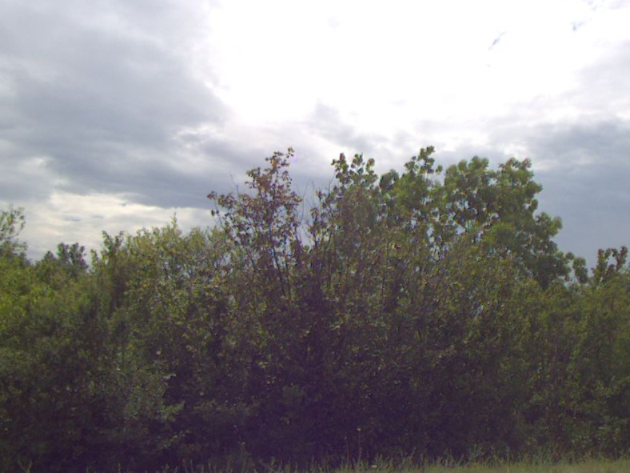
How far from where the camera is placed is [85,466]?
11.0 m

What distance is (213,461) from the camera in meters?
11.2

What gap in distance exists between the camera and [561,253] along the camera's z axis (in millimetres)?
22802

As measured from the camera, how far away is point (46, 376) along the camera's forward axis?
33.0 ft

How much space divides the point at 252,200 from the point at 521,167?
11.9 meters

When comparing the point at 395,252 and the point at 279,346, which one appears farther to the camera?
the point at 395,252

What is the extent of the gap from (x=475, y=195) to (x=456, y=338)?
1046 centimetres

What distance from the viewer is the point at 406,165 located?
22.8 m

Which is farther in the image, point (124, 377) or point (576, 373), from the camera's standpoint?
point (576, 373)

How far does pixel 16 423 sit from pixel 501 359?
831 centimetres

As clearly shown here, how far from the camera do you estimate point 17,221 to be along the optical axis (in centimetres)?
1427

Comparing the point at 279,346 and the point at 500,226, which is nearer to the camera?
the point at 279,346

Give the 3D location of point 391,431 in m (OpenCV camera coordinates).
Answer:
(1.29, 3.17, 13.09)

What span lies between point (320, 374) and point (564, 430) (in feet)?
21.2

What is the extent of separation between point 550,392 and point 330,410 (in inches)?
233

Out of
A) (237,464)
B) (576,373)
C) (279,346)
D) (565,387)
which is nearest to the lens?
(237,464)

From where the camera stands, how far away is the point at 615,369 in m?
15.8

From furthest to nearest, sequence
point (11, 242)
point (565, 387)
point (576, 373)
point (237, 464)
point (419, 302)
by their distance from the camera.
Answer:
point (576, 373), point (565, 387), point (11, 242), point (419, 302), point (237, 464)

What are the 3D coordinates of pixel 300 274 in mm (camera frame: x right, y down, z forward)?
(-237, 586, 12465)

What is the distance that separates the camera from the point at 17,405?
10898 millimetres

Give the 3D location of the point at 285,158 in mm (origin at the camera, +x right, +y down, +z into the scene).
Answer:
(-479, -1150, 12583)

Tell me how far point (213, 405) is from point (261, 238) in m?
2.76

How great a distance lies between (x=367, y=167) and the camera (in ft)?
80.6
